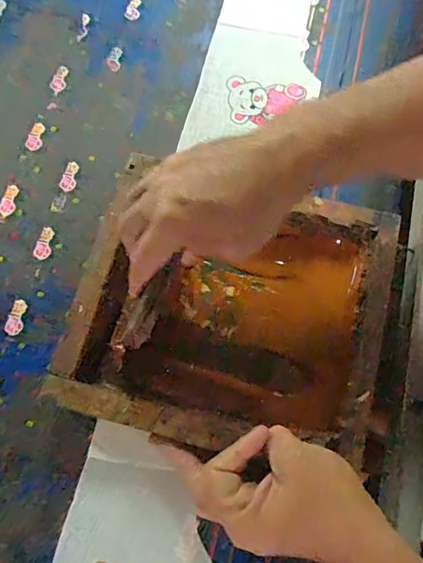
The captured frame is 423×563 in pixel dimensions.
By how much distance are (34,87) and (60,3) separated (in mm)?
123

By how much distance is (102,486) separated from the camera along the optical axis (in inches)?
16.46

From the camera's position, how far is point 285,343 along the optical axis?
1.444ft

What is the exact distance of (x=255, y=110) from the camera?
520mm

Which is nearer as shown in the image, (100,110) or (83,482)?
(83,482)

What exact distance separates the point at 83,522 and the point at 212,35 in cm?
52.4

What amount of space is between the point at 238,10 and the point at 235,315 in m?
0.372

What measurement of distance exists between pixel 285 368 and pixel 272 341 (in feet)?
0.091

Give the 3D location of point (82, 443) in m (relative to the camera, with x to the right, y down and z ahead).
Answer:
(-0.108, 0.142, 0.433)

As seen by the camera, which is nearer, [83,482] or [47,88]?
[83,482]

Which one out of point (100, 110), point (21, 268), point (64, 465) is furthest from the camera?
point (100, 110)

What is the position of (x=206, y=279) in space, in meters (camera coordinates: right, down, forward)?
(-0.001, -0.002, 0.461)

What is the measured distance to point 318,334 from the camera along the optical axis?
43.7 centimetres

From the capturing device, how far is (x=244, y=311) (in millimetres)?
453

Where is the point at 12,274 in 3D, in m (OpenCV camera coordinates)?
(-0.186, -0.006, 0.490)

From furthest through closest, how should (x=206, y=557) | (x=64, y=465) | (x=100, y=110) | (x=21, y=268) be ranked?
(x=100, y=110), (x=21, y=268), (x=64, y=465), (x=206, y=557)

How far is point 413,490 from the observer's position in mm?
354

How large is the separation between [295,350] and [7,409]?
0.857ft

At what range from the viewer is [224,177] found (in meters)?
0.320

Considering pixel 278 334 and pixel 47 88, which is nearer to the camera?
pixel 278 334

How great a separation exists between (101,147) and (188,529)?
0.386m

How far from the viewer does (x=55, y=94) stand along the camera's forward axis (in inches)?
21.77

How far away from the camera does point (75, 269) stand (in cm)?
48.5
